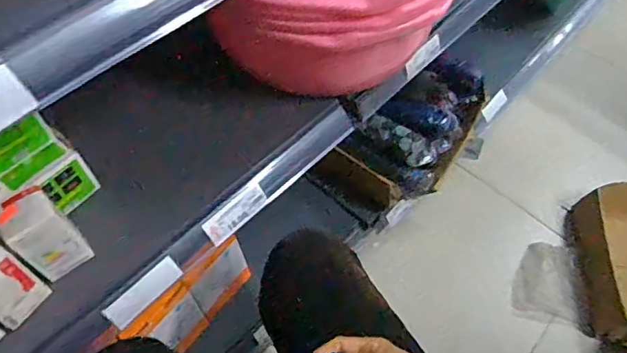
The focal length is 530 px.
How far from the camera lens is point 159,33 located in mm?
450

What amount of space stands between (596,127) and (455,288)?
60.7 cm

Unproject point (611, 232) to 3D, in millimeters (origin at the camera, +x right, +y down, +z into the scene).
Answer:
(652, 123, 1107)

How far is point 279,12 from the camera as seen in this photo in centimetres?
60.8

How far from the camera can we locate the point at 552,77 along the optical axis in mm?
1401

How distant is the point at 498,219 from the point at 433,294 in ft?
0.739

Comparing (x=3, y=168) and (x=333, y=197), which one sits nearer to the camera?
(x=3, y=168)

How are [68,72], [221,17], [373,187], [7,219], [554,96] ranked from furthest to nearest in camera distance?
[554,96] > [373,187] > [221,17] > [7,219] > [68,72]

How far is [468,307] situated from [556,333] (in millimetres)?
189

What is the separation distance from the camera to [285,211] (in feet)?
3.564

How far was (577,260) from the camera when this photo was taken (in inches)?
43.86

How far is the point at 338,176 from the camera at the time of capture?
1034 millimetres

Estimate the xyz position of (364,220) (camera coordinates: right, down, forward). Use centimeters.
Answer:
(10.4, 8.6, 105.9)

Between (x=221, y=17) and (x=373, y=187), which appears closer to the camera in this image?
(x=221, y=17)

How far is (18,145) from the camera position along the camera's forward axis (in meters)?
0.644

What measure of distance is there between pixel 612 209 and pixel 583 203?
63 millimetres

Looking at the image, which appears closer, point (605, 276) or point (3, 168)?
point (3, 168)

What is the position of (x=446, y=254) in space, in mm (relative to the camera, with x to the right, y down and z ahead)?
(298, 175, 1177)

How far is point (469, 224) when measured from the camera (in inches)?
45.15

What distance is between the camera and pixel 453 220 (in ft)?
3.780

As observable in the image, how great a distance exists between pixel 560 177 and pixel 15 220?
1.091 meters

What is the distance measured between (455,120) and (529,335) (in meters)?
0.508

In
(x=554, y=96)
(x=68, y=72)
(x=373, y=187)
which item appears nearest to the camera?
(x=68, y=72)
